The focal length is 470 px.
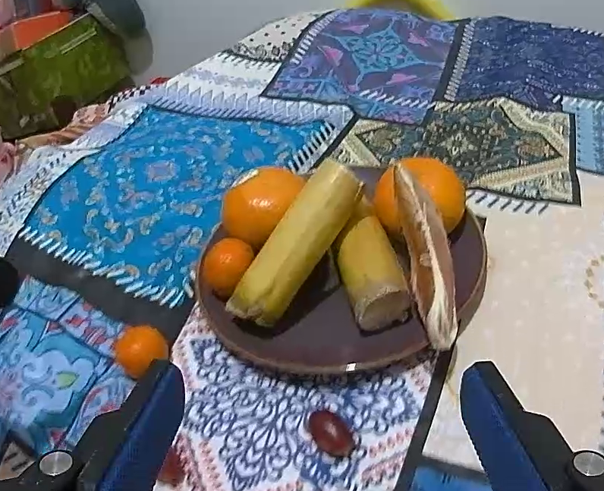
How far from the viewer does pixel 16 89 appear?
1.296m

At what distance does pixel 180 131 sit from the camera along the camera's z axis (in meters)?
0.500

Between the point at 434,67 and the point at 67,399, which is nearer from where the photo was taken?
the point at 67,399

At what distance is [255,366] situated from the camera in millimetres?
277

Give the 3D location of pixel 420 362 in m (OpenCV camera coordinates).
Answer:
(0.067, 0.066, 0.255)

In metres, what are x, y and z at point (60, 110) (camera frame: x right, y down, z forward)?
(-0.659, -0.368, 1.121)

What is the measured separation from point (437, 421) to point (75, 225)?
34.1cm

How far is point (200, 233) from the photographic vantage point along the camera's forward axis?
1.178 ft

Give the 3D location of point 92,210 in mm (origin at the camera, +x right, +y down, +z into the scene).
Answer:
(-189, -32, 394)

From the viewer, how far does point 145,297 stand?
1.110 feet

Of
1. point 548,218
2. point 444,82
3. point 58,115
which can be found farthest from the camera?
point 58,115

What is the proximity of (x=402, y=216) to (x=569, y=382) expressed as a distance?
137 millimetres

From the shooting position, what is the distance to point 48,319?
317 millimetres

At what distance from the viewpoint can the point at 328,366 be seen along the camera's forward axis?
0.245 metres

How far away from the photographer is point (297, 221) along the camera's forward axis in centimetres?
27.8

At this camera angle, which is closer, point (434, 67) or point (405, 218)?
point (405, 218)

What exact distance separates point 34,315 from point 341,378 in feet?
0.812

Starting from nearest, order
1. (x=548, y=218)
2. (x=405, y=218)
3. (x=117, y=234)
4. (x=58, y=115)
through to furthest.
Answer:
(x=405, y=218), (x=548, y=218), (x=117, y=234), (x=58, y=115)

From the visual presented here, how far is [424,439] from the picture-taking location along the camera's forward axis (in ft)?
0.726

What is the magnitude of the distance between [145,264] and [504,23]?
57.5cm

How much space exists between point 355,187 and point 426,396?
129 millimetres

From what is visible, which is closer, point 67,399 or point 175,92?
point 67,399

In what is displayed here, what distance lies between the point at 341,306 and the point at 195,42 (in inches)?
59.27
